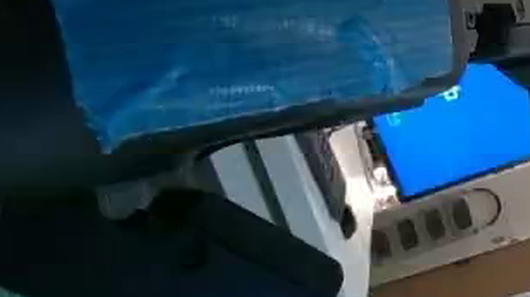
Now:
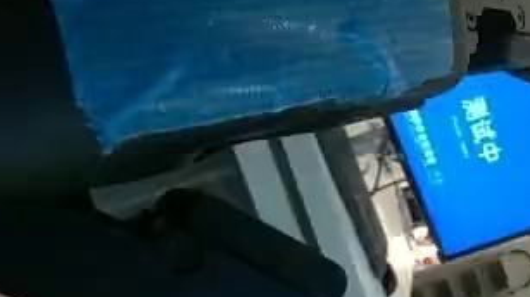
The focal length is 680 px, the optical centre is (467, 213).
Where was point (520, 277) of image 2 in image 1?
[484, 215]
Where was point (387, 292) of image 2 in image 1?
[346, 235]
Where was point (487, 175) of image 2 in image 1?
[449, 115]
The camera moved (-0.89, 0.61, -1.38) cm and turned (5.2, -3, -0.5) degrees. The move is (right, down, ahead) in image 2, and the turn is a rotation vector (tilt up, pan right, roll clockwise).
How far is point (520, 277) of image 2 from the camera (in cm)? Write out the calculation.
In image 1: (484, 215)
Lens distortion: small
With the camera's turn undone = (484, 215) rotated by (-5.2, 3, 0.5) degrees = (520, 277)
Shift in x = 520 − 520 = 0 px, too small to triangulate
Depth by eye ≈ 464.7 cm
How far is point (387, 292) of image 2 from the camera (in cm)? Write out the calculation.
In image 1: (346, 235)
Lens distortion: small
With the camera's turn undone = (346, 235) rotated by (-5.2, 3, 0.5) degrees = (381, 296)
Shift in x = 381 − 387 = -6 px, too small to triangulate
Depth by eye ≈ 137.3 cm
